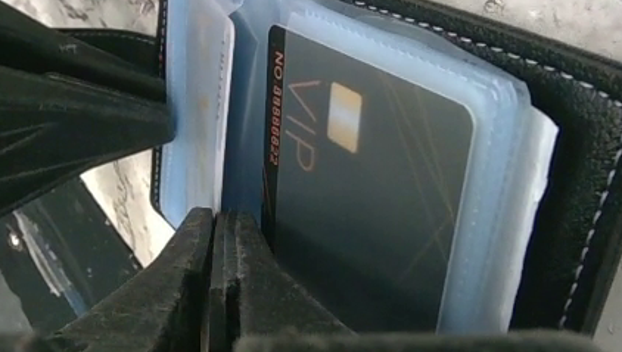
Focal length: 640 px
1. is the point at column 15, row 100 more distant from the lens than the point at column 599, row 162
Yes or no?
yes
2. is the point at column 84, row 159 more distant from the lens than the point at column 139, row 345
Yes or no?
yes
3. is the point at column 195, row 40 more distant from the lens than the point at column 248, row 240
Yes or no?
yes
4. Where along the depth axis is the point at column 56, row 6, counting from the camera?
25.7 cm
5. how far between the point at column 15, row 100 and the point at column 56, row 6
11.4 cm
